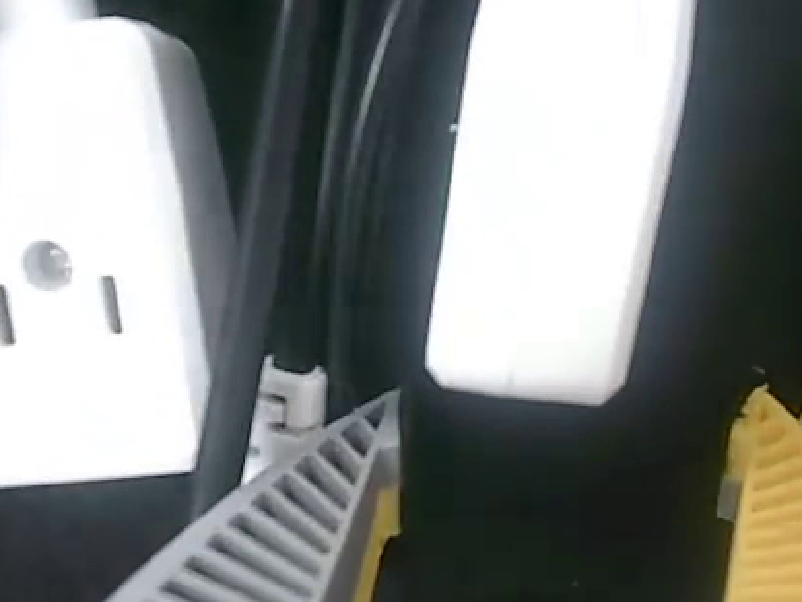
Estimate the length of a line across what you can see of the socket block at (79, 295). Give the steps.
Actual size ≈ 4.8 cm
Opposite edges: (57, 26), (95, 479)
Apparent size = sqrt((95 - 57)^2 + (479 - 26)^2) = 455 px
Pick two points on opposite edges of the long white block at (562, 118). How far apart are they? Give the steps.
Actual size ≈ 2.0 cm
Opposite edges: (462, 103), (677, 136)
Apparent size = sqrt((677 - 462)^2 + (136 - 103)^2) = 218 px
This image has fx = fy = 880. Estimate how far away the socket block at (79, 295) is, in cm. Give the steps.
Distance from the camera = focal length * actual size / apparent size = 880 * 4.8 / 455 = 9.3 cm
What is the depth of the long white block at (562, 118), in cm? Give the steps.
Distance from the camera = focal length * actual size / apparent size = 880 * 2.0 / 218 = 8.1 cm
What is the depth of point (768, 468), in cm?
10.7
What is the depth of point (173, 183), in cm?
9.3
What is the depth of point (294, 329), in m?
0.114
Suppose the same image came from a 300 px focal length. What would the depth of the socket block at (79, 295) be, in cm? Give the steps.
Distance from the camera = focal length * actual size / apparent size = 300 * 4.8 / 455 = 3.2 cm
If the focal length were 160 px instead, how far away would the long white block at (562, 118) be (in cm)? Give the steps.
Distance from the camera = focal length * actual size / apparent size = 160 * 2.0 / 218 = 1.5 cm
